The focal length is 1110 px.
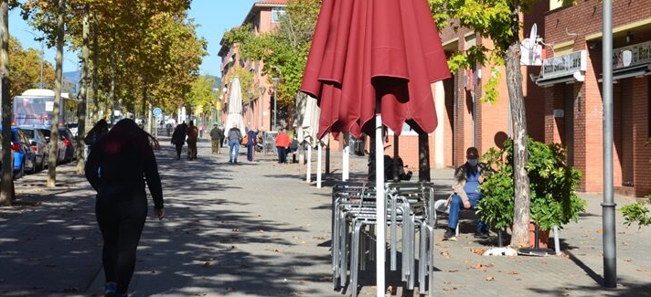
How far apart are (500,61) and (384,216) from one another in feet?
19.3

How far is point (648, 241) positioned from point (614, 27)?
10.2m

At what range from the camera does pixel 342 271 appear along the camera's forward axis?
987 centimetres

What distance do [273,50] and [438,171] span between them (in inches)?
299

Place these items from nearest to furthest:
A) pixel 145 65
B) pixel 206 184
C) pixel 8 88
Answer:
pixel 8 88
pixel 206 184
pixel 145 65

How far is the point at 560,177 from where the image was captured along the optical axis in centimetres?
1295

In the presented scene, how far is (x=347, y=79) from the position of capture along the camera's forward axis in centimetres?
966

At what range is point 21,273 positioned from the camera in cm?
1107

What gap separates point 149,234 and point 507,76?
18.3ft

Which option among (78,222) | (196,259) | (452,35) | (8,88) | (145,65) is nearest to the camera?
(196,259)

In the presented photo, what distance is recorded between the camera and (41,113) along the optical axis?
62.7 meters

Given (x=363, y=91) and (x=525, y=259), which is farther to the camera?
(x=525, y=259)

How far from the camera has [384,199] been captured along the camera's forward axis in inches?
382

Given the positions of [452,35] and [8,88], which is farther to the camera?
[452,35]

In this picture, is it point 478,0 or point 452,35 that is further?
point 452,35

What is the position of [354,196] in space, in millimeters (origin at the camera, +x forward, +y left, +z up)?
(11047, -288, -484)

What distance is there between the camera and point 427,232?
379 inches

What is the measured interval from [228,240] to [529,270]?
183 inches

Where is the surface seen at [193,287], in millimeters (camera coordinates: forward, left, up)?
(10308, 1229, -1293)

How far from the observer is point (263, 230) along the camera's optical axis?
54.5 feet

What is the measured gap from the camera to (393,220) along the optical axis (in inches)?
381

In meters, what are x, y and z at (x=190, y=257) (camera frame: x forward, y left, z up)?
(12.90, 1.57, -1.27)

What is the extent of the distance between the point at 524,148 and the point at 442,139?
29.1 meters
